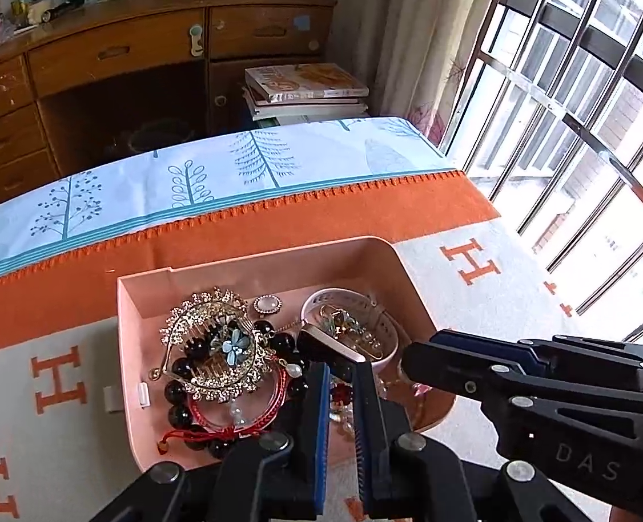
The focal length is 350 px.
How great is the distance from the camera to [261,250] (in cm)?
27.1

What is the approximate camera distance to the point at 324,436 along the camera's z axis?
0.264 ft

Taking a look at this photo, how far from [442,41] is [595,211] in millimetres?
430

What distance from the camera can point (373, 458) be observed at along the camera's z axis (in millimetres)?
70

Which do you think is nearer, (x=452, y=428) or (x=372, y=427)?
(x=372, y=427)

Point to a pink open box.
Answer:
(251, 264)

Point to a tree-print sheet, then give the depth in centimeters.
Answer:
(222,173), 32.7 centimeters

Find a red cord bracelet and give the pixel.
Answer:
(245, 413)

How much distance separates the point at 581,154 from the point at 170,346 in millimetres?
750

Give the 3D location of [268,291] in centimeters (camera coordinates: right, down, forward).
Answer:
(-3.7, 2.1, 24.2)

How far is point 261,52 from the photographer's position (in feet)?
2.721

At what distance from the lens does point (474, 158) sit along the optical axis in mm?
830

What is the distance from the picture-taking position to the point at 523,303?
0.274 m

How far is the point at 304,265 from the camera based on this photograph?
23.2 cm

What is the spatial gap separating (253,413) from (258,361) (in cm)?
3.0

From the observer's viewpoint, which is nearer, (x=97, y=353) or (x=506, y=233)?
(x=97, y=353)

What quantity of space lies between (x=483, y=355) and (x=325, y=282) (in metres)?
0.143

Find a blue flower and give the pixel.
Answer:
[236,347]

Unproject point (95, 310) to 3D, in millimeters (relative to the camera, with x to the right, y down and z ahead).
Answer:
(-168, 33, 219)

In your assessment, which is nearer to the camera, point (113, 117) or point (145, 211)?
point (145, 211)

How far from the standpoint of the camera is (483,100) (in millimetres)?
758

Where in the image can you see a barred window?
(622, 71)

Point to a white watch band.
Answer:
(382, 333)
